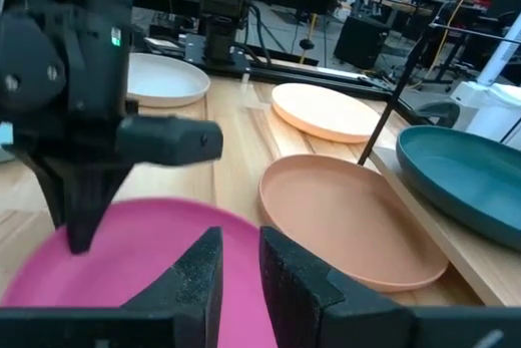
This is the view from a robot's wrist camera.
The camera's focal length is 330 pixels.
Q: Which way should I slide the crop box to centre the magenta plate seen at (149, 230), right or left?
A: left
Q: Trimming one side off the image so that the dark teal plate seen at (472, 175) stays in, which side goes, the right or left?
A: left
